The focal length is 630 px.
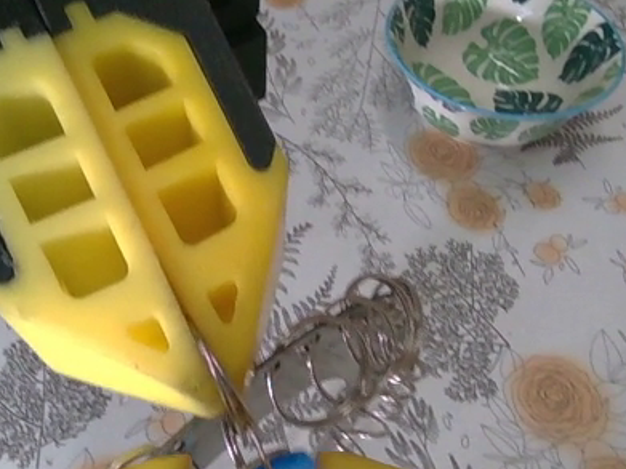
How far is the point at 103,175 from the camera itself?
0.091 m

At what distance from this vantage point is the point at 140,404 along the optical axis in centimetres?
26.2

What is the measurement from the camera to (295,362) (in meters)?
0.118

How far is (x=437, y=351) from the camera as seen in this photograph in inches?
11.37

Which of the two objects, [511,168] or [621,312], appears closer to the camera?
[621,312]

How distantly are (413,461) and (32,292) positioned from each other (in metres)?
0.208

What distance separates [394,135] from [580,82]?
10.1 cm

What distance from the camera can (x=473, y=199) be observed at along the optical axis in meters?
0.345

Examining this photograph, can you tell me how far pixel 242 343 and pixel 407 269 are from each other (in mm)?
227

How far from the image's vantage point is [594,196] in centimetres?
35.1

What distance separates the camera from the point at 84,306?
0.087 metres

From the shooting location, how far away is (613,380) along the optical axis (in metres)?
0.287

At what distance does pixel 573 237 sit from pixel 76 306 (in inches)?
11.70

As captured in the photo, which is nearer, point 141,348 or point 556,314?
point 141,348

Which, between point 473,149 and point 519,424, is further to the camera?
point 473,149

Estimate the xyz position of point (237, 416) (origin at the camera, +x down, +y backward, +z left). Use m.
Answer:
(0.028, -0.093, 0.011)

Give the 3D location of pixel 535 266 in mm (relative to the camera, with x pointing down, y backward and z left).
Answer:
(16, -320, -109)
